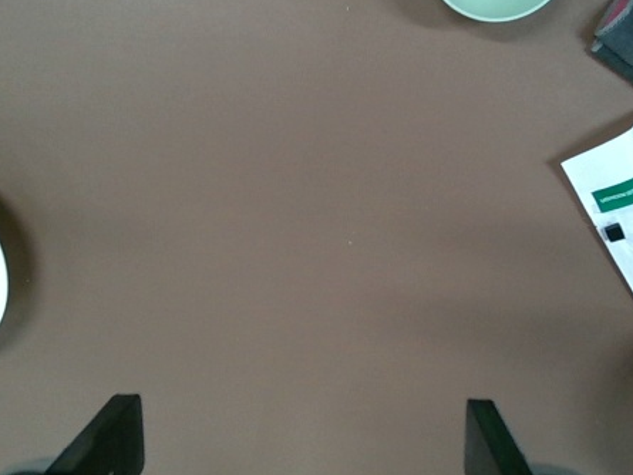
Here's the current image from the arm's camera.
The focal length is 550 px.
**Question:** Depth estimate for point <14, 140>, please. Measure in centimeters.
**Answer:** around 53.1 cm

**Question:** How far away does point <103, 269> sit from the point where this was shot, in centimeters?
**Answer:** around 56.2 cm

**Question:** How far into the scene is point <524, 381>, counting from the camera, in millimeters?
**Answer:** around 560 mm

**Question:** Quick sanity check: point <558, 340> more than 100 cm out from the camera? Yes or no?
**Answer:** no

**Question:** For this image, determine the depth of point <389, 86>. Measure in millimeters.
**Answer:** around 486 mm

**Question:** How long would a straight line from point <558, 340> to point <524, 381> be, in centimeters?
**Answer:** around 5.6 cm

